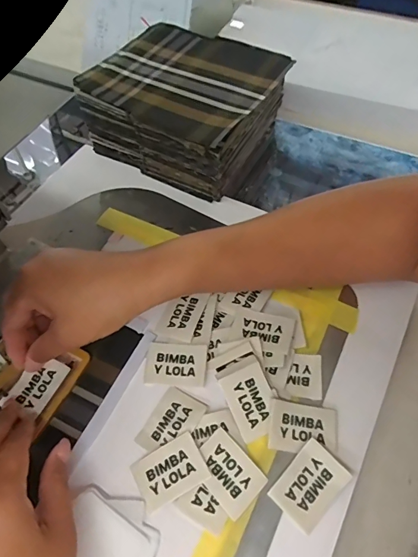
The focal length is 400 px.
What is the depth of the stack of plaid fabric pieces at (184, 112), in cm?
43.0
